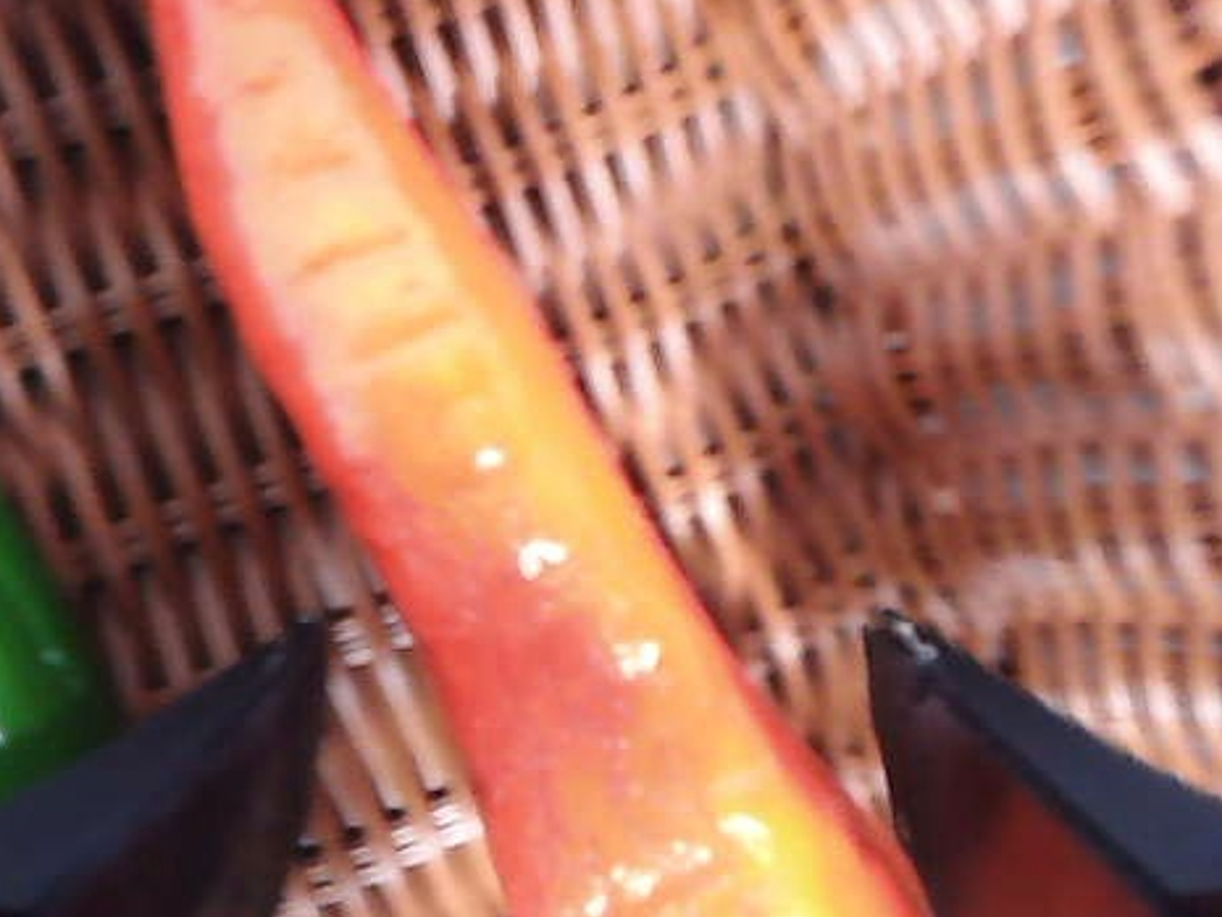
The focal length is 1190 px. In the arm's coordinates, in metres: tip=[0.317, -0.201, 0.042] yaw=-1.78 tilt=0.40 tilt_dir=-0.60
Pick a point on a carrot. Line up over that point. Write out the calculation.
Carrot: at (700, 892)
Going straight down, the gripper lands at: (610, 701)
Gap right in the picture ≈ 0.006 m
Gap up in the picture ≈ -0.014 m
Picture right, in the arm's axes = (cos(yaw), sin(yaw)) = (cos(-1.78), sin(-1.78)) = (-0.208, -0.978)
Picture up, in the arm's axes = (-sin(yaw), cos(yaw)) = (0.978, -0.208)
Move = gap right × picture right + gap up × picture up = 0.006 × (-0.208, -0.978) + (-0.014) × (0.978, -0.208) = (-0.015, -0.003) m
Goal = tip + move = (0.317, -0.201) + (-0.015, -0.003) = (0.302, -0.204) m
Length of the move = √((-0.015)² + (-0.003)²) = 0.015 m
Lined up already (within 0.02 m)? 0.015 < 0.02, so yes
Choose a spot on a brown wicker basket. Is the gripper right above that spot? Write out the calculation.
Brown wicker basket: at (934, 148)
Going straight down, the gripper lands at: (610, 701)
Gap right in the picture ≈ 0.037 m
Gap up in the picture ≈ 0.059 m
Picture right, in the arm's axes = (cos(yaw), sin(yaw)) = (cos(-1.78), sin(-1.78)) = (-0.208, -0.978)
Picture up, in the arm's axes = (-sin(yaw), cos(yaw)) = (0.978, -0.208)
Move = gap right × picture right + gap up × picture up = 0.037 × (-0.208, -0.978) + 0.059 × (0.978, -0.208) = (0.050, -0.048) m
Goal = tip + move = (0.317, -0.201) + (0.050, -0.048) = (0.367, -0.249) m
Length of the move = √(0.050² + (-0.048)²) = 0.069 m
Lined up (within 0.02 m)? 0.069 ≥ 0.02, so no
